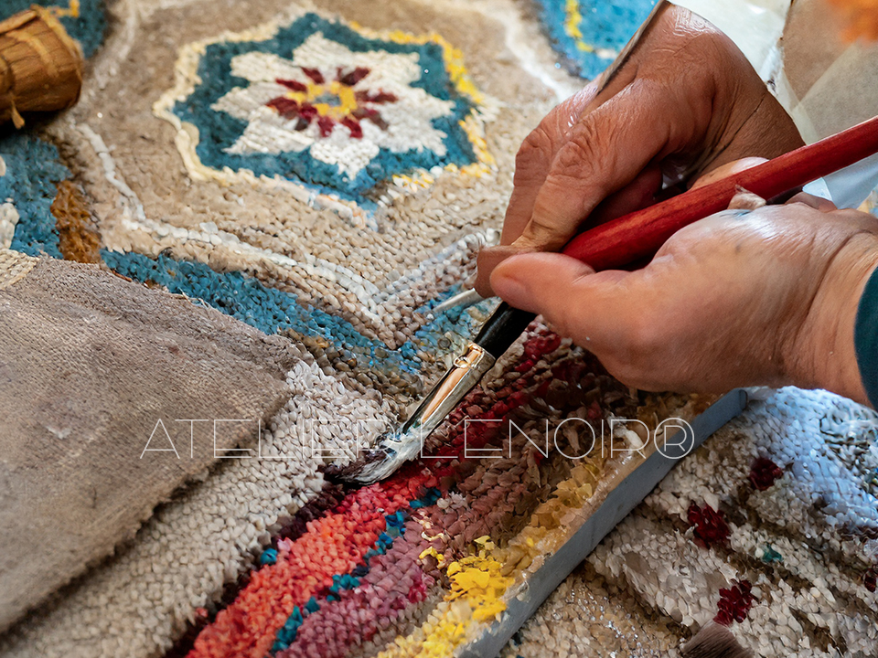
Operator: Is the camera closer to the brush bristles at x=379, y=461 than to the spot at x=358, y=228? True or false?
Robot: true
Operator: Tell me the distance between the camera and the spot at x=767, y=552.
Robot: Estimated at 416 mm.
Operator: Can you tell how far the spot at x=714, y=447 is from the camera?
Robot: The depth is 447 mm.
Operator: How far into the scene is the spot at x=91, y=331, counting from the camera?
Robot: 401 mm.
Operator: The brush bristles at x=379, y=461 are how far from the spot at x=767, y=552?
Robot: Just about 181 mm.
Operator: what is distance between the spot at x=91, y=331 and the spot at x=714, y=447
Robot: Best guess: 296 mm.
